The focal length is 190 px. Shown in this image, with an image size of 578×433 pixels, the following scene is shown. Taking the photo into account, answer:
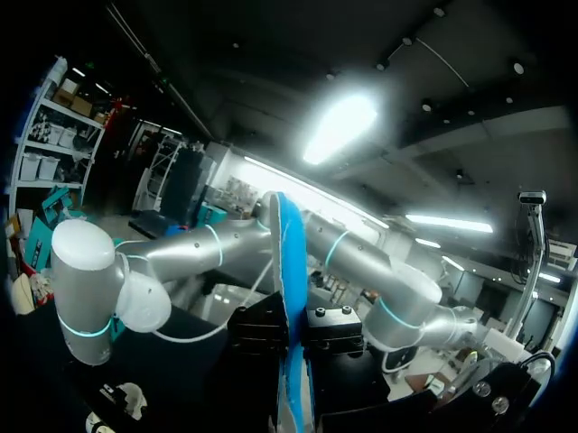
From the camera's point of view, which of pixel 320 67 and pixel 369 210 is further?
pixel 369 210

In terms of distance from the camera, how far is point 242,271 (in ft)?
4.773

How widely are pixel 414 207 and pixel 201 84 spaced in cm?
608.5

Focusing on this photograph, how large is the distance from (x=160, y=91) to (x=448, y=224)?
664.8 cm

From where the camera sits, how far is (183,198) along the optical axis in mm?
1596

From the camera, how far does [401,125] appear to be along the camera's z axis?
2.239 m

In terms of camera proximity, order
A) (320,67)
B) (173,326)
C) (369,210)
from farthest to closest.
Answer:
(369,210)
(320,67)
(173,326)

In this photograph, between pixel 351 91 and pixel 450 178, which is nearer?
pixel 351 91

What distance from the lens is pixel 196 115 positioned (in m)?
3.987

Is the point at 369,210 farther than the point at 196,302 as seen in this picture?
Yes

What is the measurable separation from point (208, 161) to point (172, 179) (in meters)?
0.412

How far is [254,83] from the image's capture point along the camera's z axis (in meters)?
2.533

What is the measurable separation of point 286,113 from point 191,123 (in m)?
3.154

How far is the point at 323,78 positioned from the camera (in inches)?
81.39

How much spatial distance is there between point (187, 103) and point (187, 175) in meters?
3.208

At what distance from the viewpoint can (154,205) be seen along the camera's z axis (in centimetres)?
331.8

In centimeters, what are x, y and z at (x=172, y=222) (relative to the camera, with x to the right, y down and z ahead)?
(-110.3, 0.0, 146.7)

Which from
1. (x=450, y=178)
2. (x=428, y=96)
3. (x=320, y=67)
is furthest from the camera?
(x=450, y=178)

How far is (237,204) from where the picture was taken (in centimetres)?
595.4

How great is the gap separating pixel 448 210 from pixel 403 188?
134.2 centimetres

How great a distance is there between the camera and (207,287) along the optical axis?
1.256 m

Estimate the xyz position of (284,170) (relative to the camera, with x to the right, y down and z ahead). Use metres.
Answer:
(-0.294, -1.591, 5.665)

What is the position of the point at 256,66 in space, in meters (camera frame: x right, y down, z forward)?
(-0.581, -2.352, 2.120)
